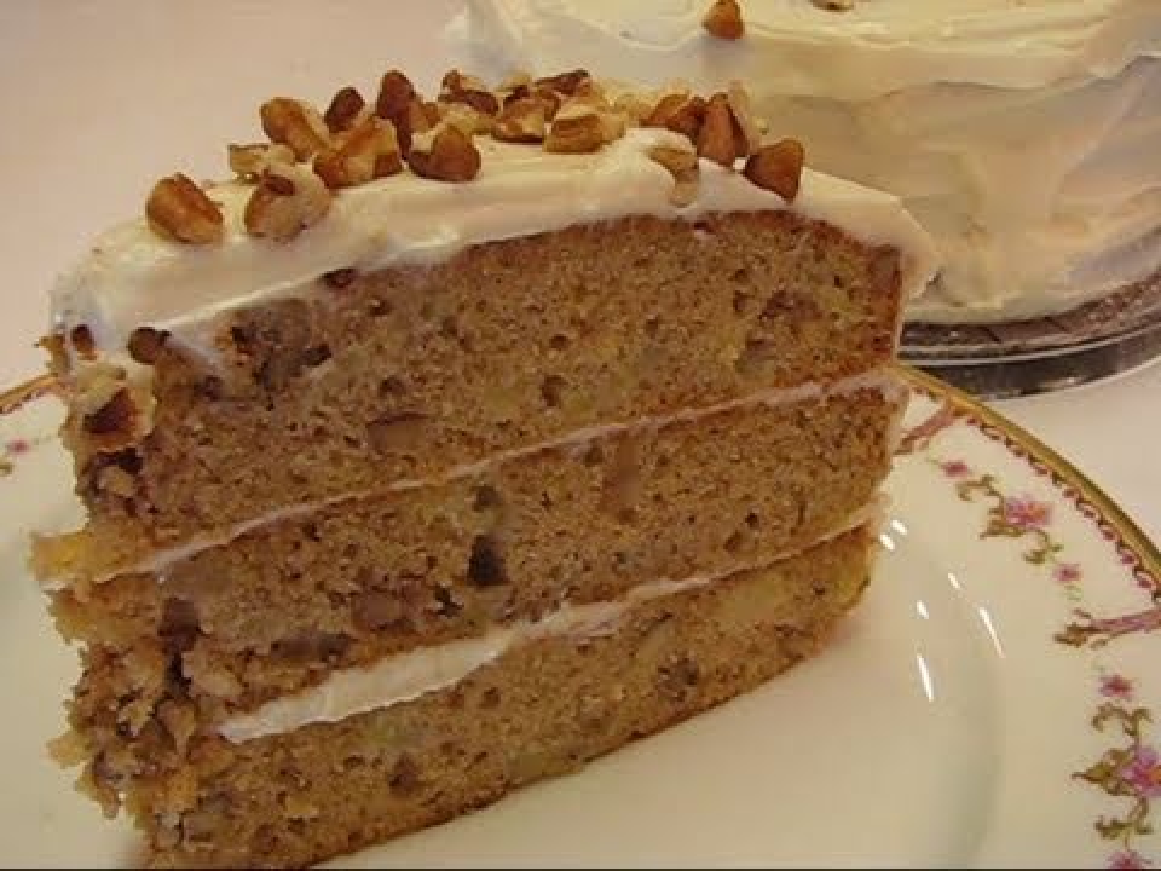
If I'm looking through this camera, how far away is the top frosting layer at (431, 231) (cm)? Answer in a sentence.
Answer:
The camera is 32.7 cm from the top frosting layer at (431, 231).
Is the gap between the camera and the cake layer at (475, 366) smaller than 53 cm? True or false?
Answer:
True
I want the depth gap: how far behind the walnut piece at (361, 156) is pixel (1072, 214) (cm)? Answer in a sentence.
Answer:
Pixel (1072, 214) sits 10.9 cm further back.
